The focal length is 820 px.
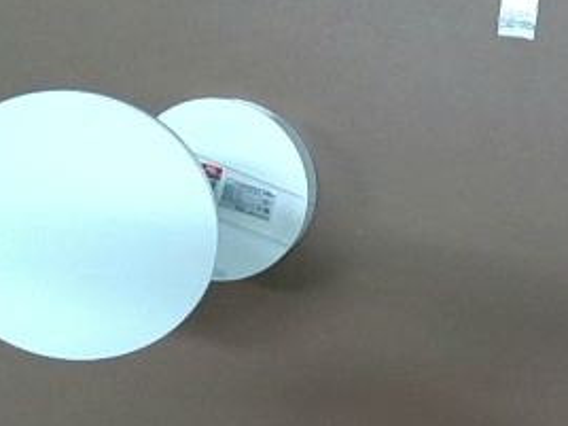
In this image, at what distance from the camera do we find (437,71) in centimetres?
53.7

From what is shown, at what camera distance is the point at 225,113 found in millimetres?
533

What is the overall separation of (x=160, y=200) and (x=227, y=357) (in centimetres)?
25.1

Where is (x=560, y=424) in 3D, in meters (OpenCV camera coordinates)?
(0.194, 0.150, 0.550)

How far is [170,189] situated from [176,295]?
47mm

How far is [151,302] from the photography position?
1.217ft

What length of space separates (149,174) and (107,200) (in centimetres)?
2.1

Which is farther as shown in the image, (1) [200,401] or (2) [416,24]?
(1) [200,401]

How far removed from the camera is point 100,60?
57.7 centimetres

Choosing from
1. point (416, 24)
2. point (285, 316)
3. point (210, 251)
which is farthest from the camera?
point (285, 316)

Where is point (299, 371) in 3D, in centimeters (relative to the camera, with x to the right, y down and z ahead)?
(1.2, 11.2, 58.0)

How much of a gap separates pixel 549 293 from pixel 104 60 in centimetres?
33.6

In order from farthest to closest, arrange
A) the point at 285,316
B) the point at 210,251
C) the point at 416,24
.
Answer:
the point at 285,316, the point at 416,24, the point at 210,251

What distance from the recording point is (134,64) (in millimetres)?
574

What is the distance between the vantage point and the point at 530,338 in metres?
0.547

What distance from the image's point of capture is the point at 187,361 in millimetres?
594

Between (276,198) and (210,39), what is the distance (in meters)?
0.114

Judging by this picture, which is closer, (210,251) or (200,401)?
(210,251)

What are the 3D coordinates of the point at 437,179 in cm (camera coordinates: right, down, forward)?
(10.3, -2.3, 54.6)

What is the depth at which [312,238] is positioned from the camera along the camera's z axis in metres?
0.567

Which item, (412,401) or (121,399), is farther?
(121,399)

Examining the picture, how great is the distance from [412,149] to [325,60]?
8.1 cm

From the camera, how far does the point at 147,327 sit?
373 millimetres
